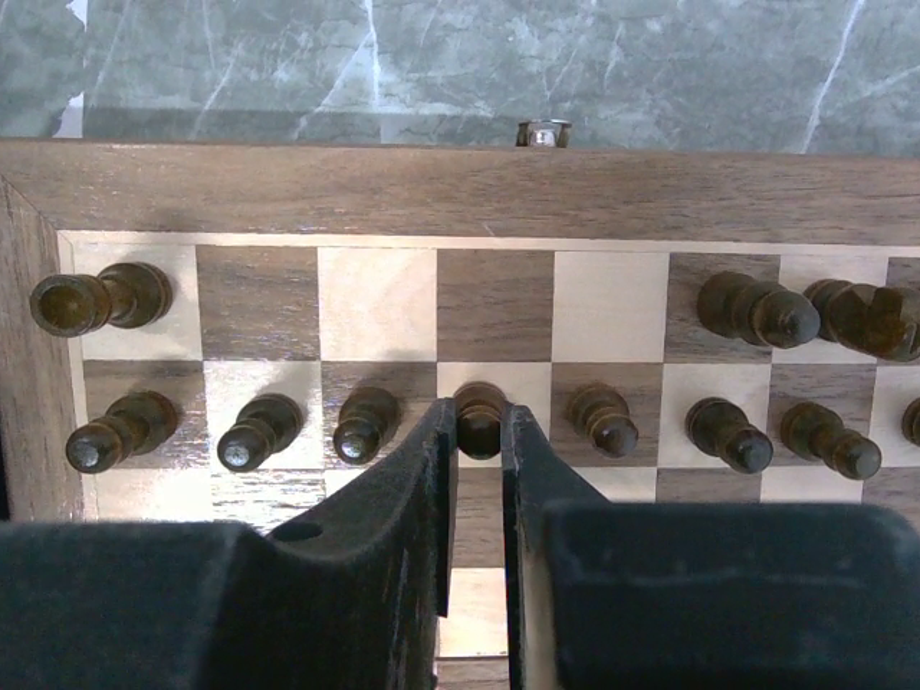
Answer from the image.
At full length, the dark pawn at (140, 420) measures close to 3 cm.
